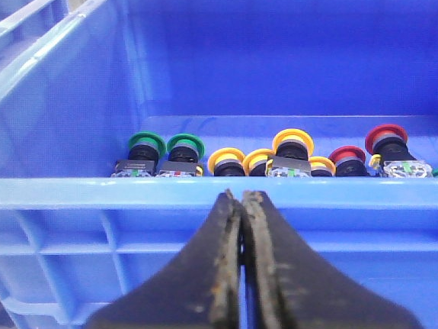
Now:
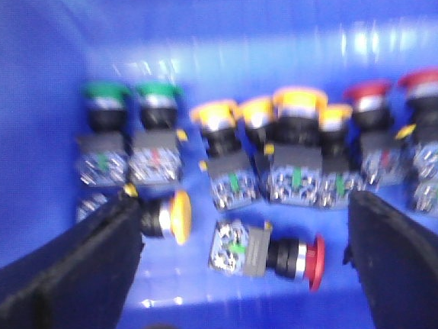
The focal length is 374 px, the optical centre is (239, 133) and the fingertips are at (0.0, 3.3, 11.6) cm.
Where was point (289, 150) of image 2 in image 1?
[285, 159]
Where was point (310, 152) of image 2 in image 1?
[301, 161]
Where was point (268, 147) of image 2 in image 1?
[269, 161]
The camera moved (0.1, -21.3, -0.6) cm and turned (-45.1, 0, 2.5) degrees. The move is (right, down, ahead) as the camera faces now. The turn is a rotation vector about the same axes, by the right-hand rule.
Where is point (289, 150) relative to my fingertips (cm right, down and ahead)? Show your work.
In image 1: (285, 159)
Lens distortion: small
Without the rotation = (285, 159) rotated by (45.1, 0, -2.5) degrees = (293, -197)
Shift in y = -197 − 150 = -347 px
Pixels from centre = -197 − 133 = -330 px
Depth = (focal length × move down − pixels from centre × move ahead) ÷ shift = (374 × (-21.3) − (-330) × (-0.6)) ÷ (-347) = (-7966.2 − 198) ÷ (-347) = -8164.2 ÷ (-347) = 23.5 cm
Right of the camera = (x − centre x) × depth ÷ focal length = (289 − 239) × 23.5 ÷ 374 = 3.1 cm
Down from the camera = (y − centre y) × depth ÷ focal length = (150 − 133) × 23.5 ÷ 374 = 1.1 cm
Offset = (right, down, depth) − fingertips = (3.1, 1.1, 23.5) − (0.0, 3.3, 11.6) = (3.1, -2.2, 11.9) cm
If I closed now, would that point be between the fingertips? no
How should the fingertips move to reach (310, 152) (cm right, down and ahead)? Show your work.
In image 1: (301, 161)
Lens distortion: small
Without the rotation = (301, 161) rotated by (45.1, 0, -2.5) degrees = (314, -194)
Shift in y = -194 − 152 = -346 px
Pixels from centre = -194 − 133 = -327 px
Depth = (focal length × move down − pixels from centre × move ahead) ÷ shift = (374 × (-21.3) − (-327) × (-0.6)) ÷ (-346) = (-7966.2 − 196.2) ÷ (-346) = -8162.4 ÷ (-346) = 23.6 cm
Right of the camera = (x − centre x) × depth ÷ focal length = (310 − 239) × 23.6 ÷ 374 = 4.5 cm
Down from the camera = (y − centre y) × depth ÷ focal length = (152 − 133) × 23.6 ÷ 374 = 1.2 cm
Offset = (right, down, depth) − fingertips = (4.5, 1.2, 23.6) − (0.0, 3.3, 11.6) = (4.5, -2.1, 12.0) cm
If I closed now, would that point be between the fingertips? no
